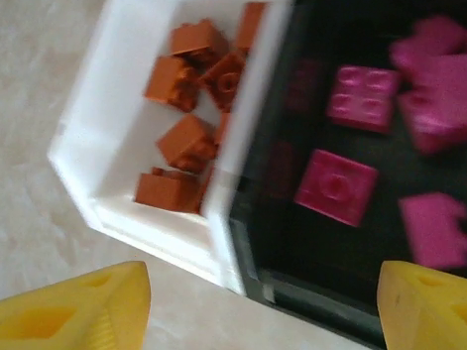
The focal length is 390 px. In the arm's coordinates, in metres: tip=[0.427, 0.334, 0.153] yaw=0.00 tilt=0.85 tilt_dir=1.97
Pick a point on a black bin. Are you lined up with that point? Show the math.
Black bin: pixel (311, 266)
Spot straight below the gripper: (364, 268)
Error right in the image ≈ -0.029 m
Error up in the image ≈ 0.002 m
Image right, in the arm's axes = (cos(yaw), sin(yaw)) = (cos(0.00), sin(0.00)) = (1.000, 0.000)
Image up, in the arm's axes = (-sin(yaw), cos(yaw)) = (0.000, 1.000)
Move = error right × image right + error up × image up = -0.029 × (1.000, 0.000) + 0.002 × (0.000, 1.000) = (-0.029, 0.002) m
Target = tip + move = (0.427, 0.334) + (-0.029, 0.002) = (0.398, 0.336) m
Length of the move = √((-0.029)² + 0.002²) = 0.029 m
Lined up (within 0.02 m)? 0.029 ≥ 0.02, so no
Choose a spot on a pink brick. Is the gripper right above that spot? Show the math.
Pink brick: pixel (337, 184)
Spot straight below the gripper: (364, 268)
Error right in the image ≈ -0.006 m
Error up in the image ≈ 0.043 m
Image right, in the arm's axes = (cos(yaw), sin(yaw)) = (cos(0.00), sin(0.00)) = (1.000, 0.000)
Image up, in the arm's axes = (-sin(yaw), cos(yaw)) = (0.000, 1.000)
Move = error right × image right + error up × image up = -0.006 × (1.000, 0.000) + 0.043 × (0.000, 1.000) = (-0.006, 0.043) m
Target = tip + move = (0.427, 0.334) + (-0.006, 0.043) = (0.421, 0.377) m
Length of the move = √((-0.006)² + 0.043²) = 0.043 m
Lined up (within 0.02 m)? 0.043 ≥ 0.02, so no
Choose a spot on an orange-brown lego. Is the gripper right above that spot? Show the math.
Orange-brown lego: pixel (173, 85)
Spot straight below the gripper: (364, 268)
Error right in the image ≈ -0.109 m
Error up in the image ≈ 0.116 m
Image right, in the arm's axes = (cos(yaw), sin(yaw)) = (cos(0.00), sin(0.00)) = (1.000, 0.000)
Image up, in the arm's axes = (-sin(yaw), cos(yaw)) = (0.000, 1.000)
Move = error right × image right + error up × image up = -0.109 × (1.000, 0.000) + 0.116 × (0.000, 1.000) = (-0.109, 0.116) m
Target = tip + move = (0.427, 0.334) + (-0.109, 0.116) = (0.318, 0.450) m
Length of the move = √((-0.109)² + 0.116²) = 0.159 m
Lined up (within 0.02 m)? 0.159 ≥ 0.02, so no
